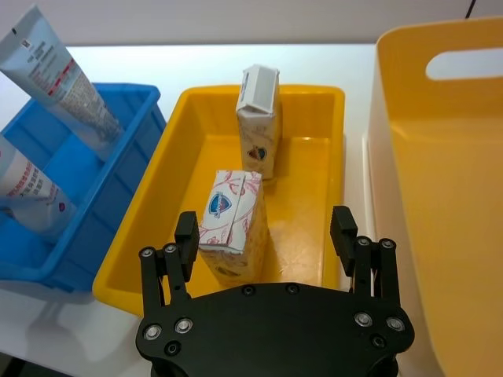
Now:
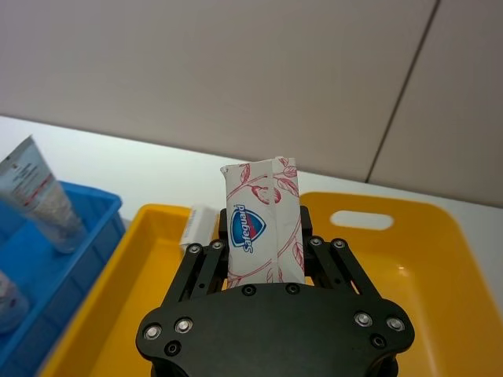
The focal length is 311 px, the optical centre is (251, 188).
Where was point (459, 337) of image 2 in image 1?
out of view
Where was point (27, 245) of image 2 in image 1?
[72, 159]
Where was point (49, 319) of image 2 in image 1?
[101, 220]
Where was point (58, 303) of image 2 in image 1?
[107, 203]
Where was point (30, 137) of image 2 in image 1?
[37, 9]
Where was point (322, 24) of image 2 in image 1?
out of view
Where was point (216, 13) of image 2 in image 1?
out of view
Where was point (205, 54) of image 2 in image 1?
out of view
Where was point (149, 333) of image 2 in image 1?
on the gripper
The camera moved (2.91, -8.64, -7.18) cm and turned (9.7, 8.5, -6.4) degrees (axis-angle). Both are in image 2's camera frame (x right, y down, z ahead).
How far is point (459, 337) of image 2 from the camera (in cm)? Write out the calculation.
Match in image 1: out of view, so can't triangulate
Depth by eye: about 33.9 cm
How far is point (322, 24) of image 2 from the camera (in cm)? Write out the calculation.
Match in image 1: out of view, so can't triangulate
Depth by eye: about 41.9 cm
